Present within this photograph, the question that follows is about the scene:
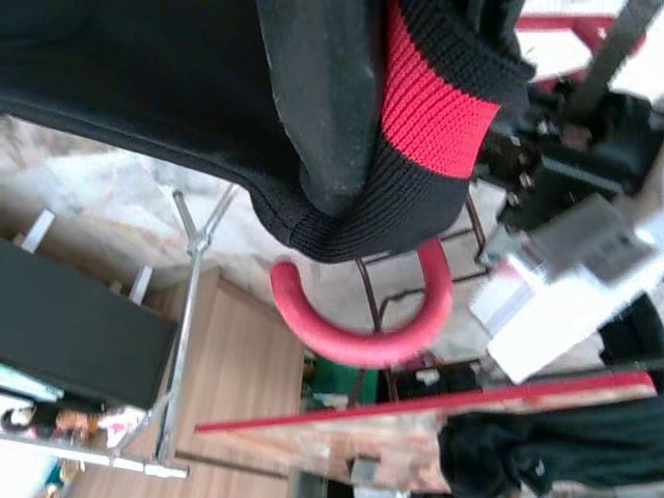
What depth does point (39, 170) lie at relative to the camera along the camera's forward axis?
119.8cm

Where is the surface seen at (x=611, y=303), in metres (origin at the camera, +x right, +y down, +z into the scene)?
(0.080, 0.013, 0.118)

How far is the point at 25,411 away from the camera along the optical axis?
4.166ft

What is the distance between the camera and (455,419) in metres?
0.767

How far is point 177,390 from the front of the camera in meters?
0.930

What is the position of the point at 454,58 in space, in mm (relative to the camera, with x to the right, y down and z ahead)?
(23, -38, 78)

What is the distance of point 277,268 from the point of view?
10.1 centimetres

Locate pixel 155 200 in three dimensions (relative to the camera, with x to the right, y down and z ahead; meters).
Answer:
(-0.550, -0.176, 1.275)

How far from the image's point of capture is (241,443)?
0.998 metres

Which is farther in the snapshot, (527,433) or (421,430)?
(421,430)

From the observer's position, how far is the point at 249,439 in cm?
97.4

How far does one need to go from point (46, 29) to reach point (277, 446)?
0.986 meters

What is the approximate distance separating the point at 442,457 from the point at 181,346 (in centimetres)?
61.2

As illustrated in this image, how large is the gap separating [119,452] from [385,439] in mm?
557

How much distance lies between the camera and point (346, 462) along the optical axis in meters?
1.060

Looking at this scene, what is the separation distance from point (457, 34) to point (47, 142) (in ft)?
4.398

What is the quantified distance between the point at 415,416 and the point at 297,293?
0.765 m

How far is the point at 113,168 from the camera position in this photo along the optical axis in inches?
46.30

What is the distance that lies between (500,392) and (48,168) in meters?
1.308
